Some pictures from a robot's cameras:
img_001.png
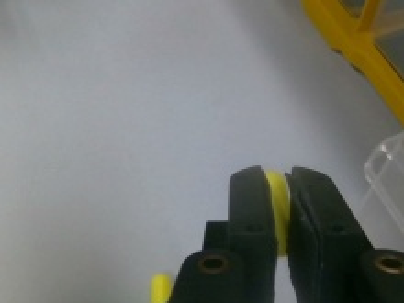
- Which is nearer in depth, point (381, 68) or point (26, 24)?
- point (381, 68)
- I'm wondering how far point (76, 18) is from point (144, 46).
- approx. 6.6 cm
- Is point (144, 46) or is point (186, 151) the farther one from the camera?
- point (144, 46)
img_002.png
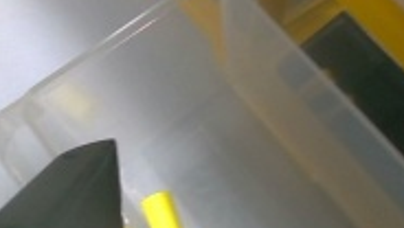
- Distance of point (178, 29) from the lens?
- approx. 14.5 cm
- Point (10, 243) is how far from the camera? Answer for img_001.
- approx. 24.1 cm
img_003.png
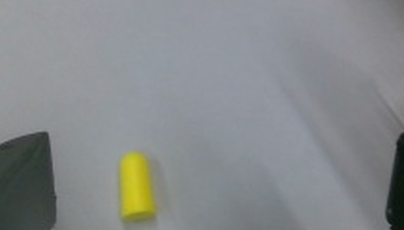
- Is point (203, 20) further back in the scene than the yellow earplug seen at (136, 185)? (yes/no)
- yes
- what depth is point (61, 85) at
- approx. 17.0 cm
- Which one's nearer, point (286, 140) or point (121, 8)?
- point (286, 140)
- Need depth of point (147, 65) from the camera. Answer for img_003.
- approx. 17.5 cm
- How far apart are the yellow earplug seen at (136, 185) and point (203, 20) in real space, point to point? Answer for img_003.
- approx. 8.4 cm
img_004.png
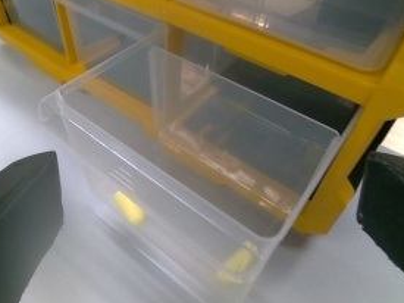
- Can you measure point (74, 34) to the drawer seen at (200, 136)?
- approx. 14.9 cm
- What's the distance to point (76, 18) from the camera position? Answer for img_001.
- approx. 34.2 cm
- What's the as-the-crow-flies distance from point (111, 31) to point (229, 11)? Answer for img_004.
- approx. 11.2 cm
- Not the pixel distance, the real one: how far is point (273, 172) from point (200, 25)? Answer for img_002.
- approx. 9.5 cm
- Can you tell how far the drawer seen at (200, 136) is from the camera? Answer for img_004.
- approx. 22.5 cm
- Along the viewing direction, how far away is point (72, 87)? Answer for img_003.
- approx. 17.0 cm
